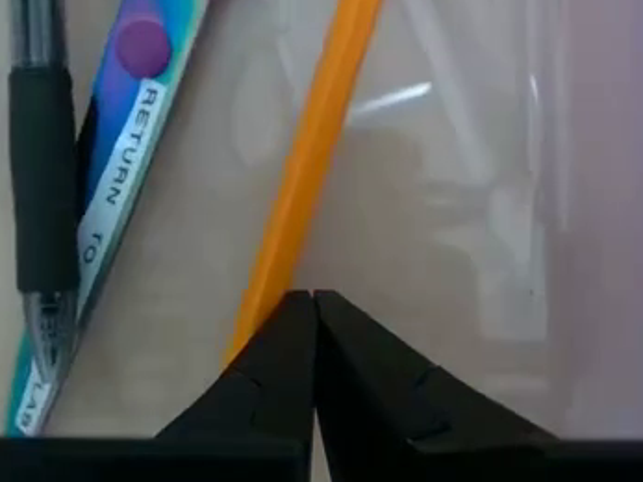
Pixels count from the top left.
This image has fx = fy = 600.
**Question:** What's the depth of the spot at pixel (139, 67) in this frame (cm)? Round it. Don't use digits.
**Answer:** ten centimetres

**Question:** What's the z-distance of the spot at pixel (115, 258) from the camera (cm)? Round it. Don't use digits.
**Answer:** eleven centimetres

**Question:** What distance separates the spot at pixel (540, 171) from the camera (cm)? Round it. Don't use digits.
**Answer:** eleven centimetres

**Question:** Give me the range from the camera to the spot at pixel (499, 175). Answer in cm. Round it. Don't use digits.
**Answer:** eleven centimetres

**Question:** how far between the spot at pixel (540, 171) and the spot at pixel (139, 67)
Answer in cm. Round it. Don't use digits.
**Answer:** seven centimetres

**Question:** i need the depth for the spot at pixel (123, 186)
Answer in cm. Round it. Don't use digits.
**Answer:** ten centimetres

